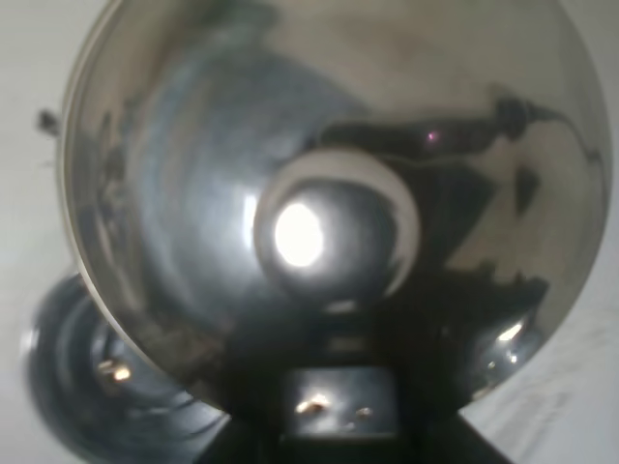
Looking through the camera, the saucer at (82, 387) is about 9 inches away.
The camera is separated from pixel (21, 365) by 9 inches.
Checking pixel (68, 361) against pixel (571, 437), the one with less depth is pixel (68, 361).
